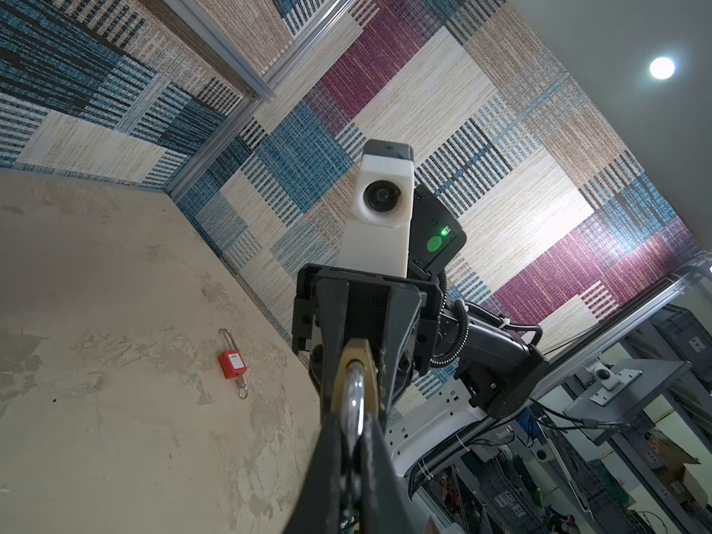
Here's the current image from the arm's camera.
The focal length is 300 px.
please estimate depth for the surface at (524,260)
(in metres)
Around 0.764 metres
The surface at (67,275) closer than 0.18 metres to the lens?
No
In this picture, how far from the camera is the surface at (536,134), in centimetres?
Around 71.4 centimetres
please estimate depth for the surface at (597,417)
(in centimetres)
Around 68.6 centimetres
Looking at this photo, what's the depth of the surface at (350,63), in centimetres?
Around 75.6 centimetres
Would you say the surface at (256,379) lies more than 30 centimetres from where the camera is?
Yes
